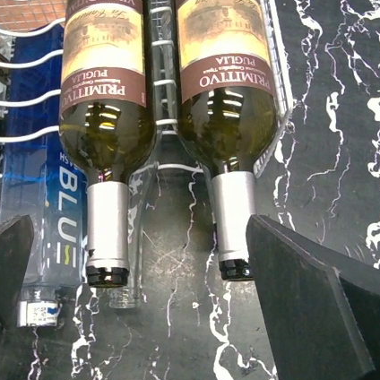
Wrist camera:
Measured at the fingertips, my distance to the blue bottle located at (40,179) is 22.4 cm.
